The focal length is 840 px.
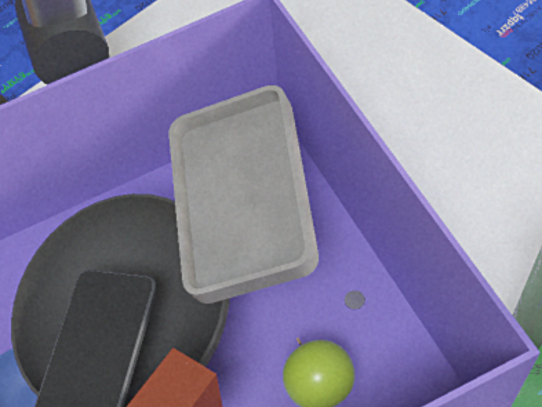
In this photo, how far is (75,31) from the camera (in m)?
0.757

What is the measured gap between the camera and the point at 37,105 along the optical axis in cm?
73.0

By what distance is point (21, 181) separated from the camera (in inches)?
31.17

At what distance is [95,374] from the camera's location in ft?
2.157

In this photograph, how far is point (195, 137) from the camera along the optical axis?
736 millimetres

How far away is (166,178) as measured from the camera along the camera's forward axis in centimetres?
86.7

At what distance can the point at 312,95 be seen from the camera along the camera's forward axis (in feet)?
2.535
